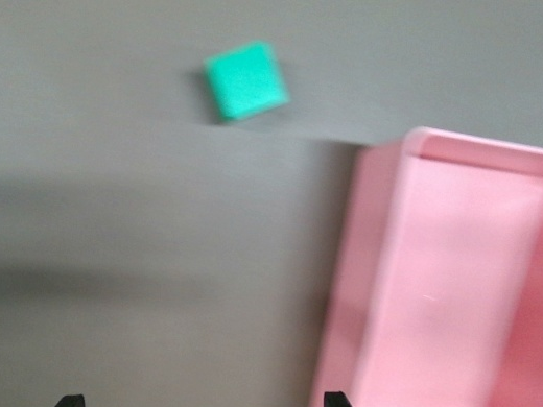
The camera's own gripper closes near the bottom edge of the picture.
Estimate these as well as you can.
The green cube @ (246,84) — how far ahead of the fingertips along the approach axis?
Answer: 17.9 centimetres forward.
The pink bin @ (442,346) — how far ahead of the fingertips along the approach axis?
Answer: 28.9 centimetres forward.
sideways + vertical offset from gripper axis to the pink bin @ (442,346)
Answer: The sideways and vertical offset from the gripper's axis to the pink bin @ (442,346) is 25.6 centimetres to the right and 8.4 centimetres down.
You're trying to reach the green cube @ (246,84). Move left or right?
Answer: From what I can see, right.
